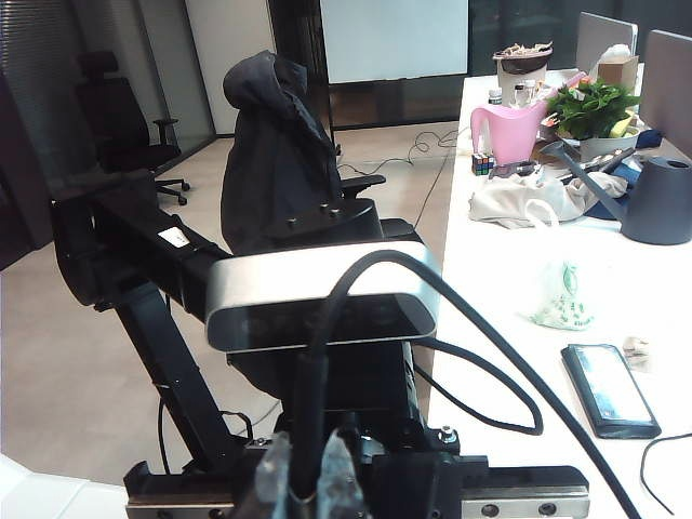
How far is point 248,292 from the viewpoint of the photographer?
164 mm

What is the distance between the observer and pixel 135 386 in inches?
79.18

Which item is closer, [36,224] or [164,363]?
[164,363]

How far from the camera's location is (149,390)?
1981mm

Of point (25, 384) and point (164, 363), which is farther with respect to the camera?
point (25, 384)

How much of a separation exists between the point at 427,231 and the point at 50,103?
9.139 ft

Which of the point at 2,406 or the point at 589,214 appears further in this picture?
the point at 2,406

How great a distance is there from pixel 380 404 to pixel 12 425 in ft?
7.223

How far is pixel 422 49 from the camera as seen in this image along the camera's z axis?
3621mm

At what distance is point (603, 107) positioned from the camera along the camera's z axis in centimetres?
135.5

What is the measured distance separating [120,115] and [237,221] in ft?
8.852

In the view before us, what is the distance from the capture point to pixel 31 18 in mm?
3301

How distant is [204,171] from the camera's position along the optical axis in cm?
461.5

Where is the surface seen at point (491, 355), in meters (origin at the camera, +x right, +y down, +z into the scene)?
(0.230, 0.162, 0.816)

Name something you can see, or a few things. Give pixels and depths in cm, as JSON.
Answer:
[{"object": "charger plug", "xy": [310, 449], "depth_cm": 9.1}]

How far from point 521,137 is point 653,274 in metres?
0.673

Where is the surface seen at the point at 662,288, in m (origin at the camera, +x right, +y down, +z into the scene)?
(0.588, 0.058, 0.937)

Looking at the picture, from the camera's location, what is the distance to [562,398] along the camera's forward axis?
0.721 m
